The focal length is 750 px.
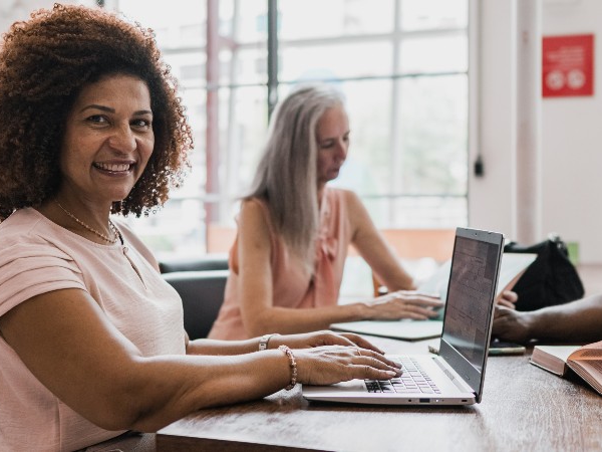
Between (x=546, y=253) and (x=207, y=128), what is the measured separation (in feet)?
13.9

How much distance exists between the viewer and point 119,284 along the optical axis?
131 cm

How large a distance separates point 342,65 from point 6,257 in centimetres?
474

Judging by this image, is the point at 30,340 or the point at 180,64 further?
the point at 180,64

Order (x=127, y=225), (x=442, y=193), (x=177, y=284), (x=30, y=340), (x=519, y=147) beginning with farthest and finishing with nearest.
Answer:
(x=442, y=193) → (x=519, y=147) → (x=177, y=284) → (x=127, y=225) → (x=30, y=340)

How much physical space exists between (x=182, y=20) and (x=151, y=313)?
5.20m

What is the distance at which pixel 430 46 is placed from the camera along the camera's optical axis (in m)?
5.57

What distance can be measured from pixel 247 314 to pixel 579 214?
311cm

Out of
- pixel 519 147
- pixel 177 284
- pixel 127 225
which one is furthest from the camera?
pixel 519 147

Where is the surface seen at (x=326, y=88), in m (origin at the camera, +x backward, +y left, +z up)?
(-2.60, -0.09, 0.48)

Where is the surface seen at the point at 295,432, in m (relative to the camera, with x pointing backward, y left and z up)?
(-0.97, 0.01, -0.27)

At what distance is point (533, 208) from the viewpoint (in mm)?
4549

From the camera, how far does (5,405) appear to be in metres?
1.21

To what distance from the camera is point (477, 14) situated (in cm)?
492

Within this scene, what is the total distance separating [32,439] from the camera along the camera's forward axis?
3.88ft

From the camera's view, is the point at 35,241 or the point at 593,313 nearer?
the point at 35,241

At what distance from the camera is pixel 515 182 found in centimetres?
479

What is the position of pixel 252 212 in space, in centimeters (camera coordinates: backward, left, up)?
(-240, 16, 4)

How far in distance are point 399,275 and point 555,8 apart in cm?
279

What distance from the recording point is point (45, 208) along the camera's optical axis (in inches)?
53.0

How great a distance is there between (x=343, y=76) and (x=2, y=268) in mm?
4636

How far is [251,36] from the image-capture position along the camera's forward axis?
5.99m

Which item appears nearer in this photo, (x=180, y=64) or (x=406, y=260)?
(x=406, y=260)
